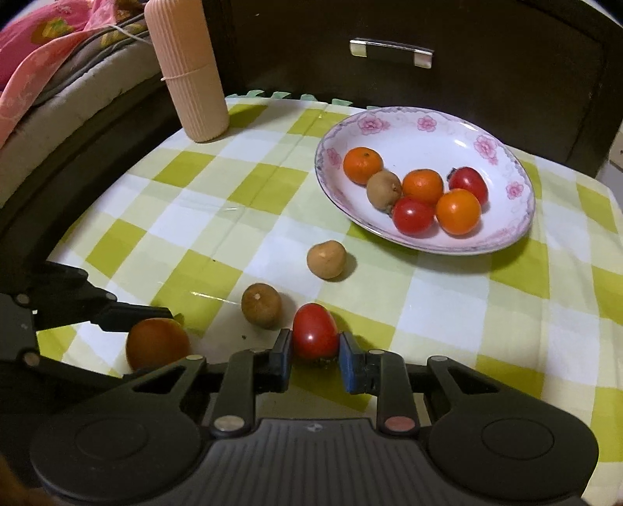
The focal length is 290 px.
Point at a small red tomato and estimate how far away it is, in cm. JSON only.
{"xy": [314, 329], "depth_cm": 13.6}
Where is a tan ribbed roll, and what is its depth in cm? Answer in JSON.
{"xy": [185, 58], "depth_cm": 20.6}
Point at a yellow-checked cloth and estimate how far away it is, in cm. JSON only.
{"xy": [199, 222], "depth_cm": 23.2}
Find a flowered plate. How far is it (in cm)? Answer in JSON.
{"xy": [412, 137], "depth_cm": 25.4}
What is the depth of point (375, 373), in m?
0.097
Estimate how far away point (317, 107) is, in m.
0.317
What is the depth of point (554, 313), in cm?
15.7
